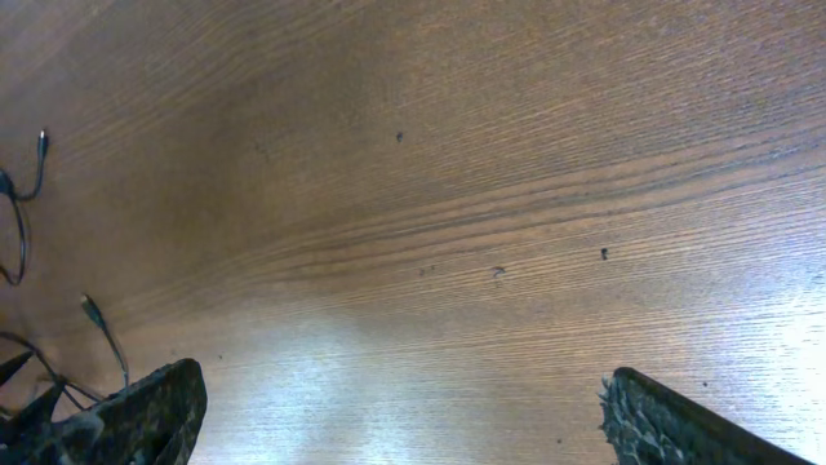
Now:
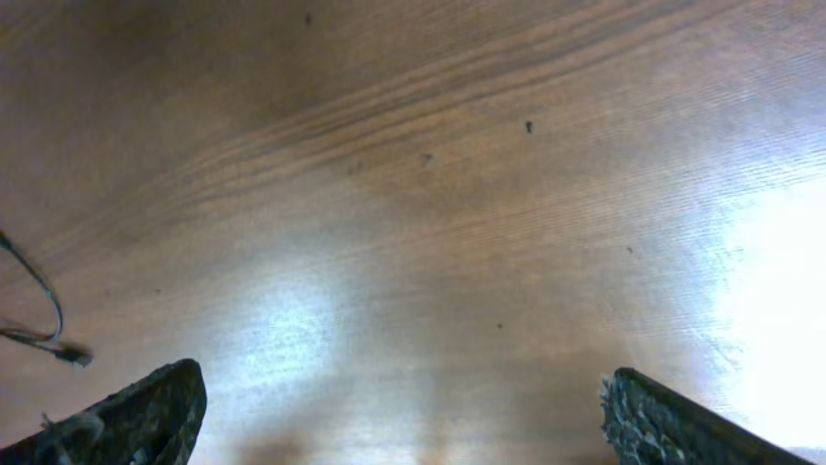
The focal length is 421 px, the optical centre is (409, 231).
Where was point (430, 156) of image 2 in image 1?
[502, 269]
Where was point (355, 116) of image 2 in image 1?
[433, 224]
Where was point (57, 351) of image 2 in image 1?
hidden
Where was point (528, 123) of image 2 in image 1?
[604, 250]
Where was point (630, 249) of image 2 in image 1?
[704, 383]
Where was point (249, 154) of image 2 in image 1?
[328, 245]
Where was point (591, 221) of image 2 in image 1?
[663, 350]
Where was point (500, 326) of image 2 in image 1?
[559, 441]
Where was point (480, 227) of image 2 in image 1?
[547, 341]
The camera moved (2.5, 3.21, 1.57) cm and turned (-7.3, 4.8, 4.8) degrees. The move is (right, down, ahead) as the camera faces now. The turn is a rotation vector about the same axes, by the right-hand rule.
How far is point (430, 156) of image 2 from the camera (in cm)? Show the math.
Match in image 1: (502, 269)
Lens distortion: small
With the camera's turn undone = (502, 269) rotated by (7.3, -4.8, -4.8) degrees = (466, 209)
Shift in y = 209 - 156 = 53 px
Pixels from centre = 209 - 231 = -22 px
Depth = (focal length * move down - pixels from centre * move ahead) / shift = (421 * 3.21 - (-22) * 1.57) / 53 = (1351.41 - (-34.54)) / 53 = 1385.95 / 53 = 26.2 cm
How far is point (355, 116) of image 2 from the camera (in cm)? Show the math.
Match in image 1: (433, 224)
Lens distortion: small
With the camera's turn undone = (433, 224) rotated by (7.3, -4.8, -4.8) degrees = (395, 169)
Shift in y = 169 - 116 = 53 px
Pixels from centre = 169 - 231 = -62 px
Depth = (focal length * move down - pixels from centre * move ahead) / shift = (421 * 3.21 - (-62) * 1.57) / 53 = (1351.41 - (-97.34)) / 53 = 1448.75 / 53 = 27.3 cm
